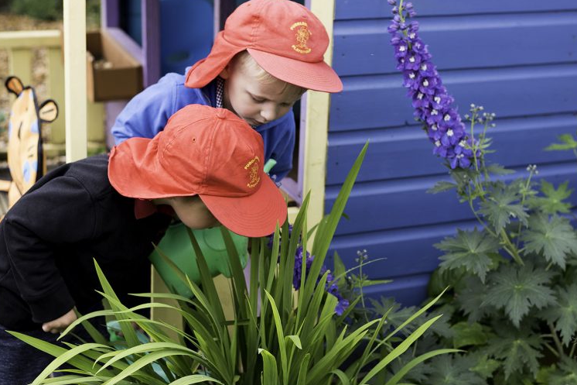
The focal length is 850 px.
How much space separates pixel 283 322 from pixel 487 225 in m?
0.95

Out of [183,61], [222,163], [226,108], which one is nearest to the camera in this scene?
[222,163]

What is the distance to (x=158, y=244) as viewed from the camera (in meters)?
2.44

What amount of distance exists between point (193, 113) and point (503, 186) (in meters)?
1.17

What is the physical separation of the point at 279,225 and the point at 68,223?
54cm

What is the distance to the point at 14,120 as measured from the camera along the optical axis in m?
3.42

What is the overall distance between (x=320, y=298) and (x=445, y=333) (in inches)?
29.6

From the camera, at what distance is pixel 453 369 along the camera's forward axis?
2.90 m

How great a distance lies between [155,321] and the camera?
2134mm

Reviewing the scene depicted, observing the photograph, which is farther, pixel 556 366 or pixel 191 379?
pixel 556 366

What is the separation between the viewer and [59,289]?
2240mm

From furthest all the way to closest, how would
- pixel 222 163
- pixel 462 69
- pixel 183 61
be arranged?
pixel 183 61 → pixel 462 69 → pixel 222 163

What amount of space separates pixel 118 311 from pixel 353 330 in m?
0.96

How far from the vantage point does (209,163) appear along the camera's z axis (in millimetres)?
2054

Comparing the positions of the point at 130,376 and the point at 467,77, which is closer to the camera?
the point at 130,376

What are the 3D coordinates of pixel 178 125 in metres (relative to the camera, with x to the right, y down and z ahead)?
(-0.27, -0.17, 2.11)

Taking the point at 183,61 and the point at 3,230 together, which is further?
the point at 183,61

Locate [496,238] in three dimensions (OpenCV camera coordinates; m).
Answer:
(0.70, 0.15, 2.87)

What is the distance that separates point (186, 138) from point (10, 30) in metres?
7.66

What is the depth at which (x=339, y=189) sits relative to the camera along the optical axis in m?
3.09

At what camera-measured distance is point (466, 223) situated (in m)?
3.39

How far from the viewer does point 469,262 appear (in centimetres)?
276

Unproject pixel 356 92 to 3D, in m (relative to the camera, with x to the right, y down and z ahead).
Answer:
(0.24, -0.35, 2.99)
